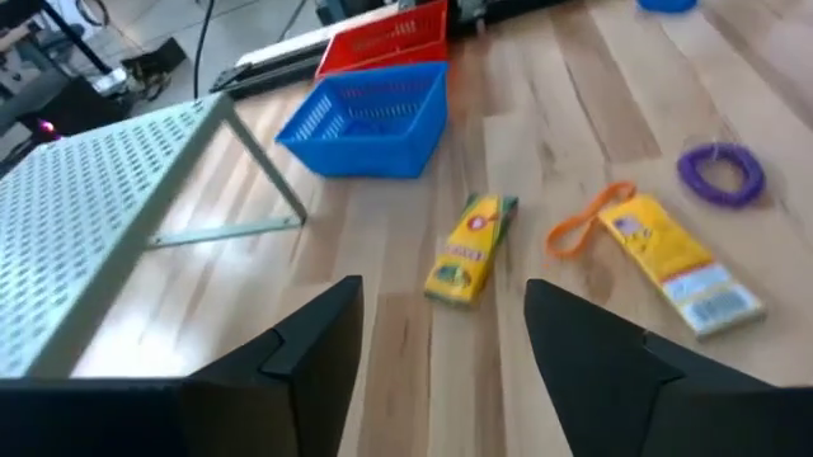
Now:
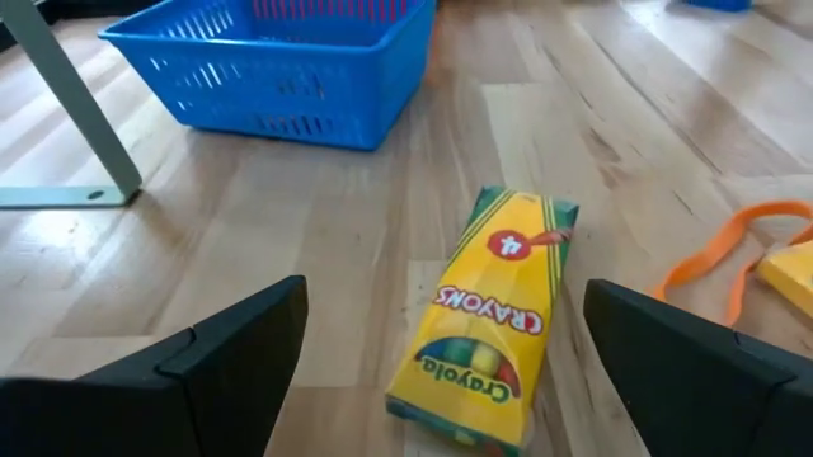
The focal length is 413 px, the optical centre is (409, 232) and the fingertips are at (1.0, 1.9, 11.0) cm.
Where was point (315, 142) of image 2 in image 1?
[386, 175]
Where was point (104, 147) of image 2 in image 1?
[285, 199]
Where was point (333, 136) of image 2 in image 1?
[395, 172]
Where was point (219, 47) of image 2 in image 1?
[330, 143]
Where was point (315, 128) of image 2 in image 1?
[389, 170]
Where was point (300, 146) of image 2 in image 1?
[379, 178]
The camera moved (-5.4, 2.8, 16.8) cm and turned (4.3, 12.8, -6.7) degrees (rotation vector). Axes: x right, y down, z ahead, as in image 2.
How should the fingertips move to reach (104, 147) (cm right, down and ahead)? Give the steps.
In image 1: (285, 199)
Lens distortion: small
With the camera's turn undone = (285, 199) rotated by (-4.3, -12.8, 6.7) degrees = (180, 207)
Shift in x = 180 − 104 = 76 px
Pixels from centre = 180 − 409 = -229 px
Depth = (focal length × move right − pixels from centre × move ahead) / shift = (413 × (-5.4) − (-229) × 16.8) / 76 = (-2230.2 − (-3847.2)) / 76 = 1617 / 76 = 21.3 cm
Right of the camera ≈ -15.9 cm
Down from the camera ≈ -4.4 cm
From the fingertips = (right, down, depth) − fingertips = (-15.9, -4.4, 21.3) − (1.0, 1.9, 11.0) = (-16.9, -6.3, 10.3) cm
Between the fingers? no
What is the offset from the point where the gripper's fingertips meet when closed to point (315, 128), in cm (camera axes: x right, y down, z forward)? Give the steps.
In image 1: (389, 170)
Lens distortion: small
With the camera's turn undone = (389, 170) rotated by (-4.3, -12.8, 6.7) degrees = (301, 192)
Shift in y = 192 − 128 = 64 px
Pixels from centre = 192 − 232 = -40 px
Depth = (focal length × move down − pixels from centre × move ahead) / shift = (413 × 2.8 − (-40) × 16.8) / 64 = (1156.4 − (-672)) / 64 = 1828.4 / 64 = 28.6 cm
Right of the camera = (x − centre x) × depth / focal length = (315 − 409) × 28.6 / 413 = -6.5 cm
Down from the camera = (y − centre y) × depth / focal length = (128 − 232) × 28.6 / 413 = -7.2 cm
From the fingertips = (right, down, depth) − fingertips = (-6.5, -7.2, 28.6) − (1.0, 1.9, 11.0) = (-7.5, -9.1, 17.6) cm
Between the fingers? no
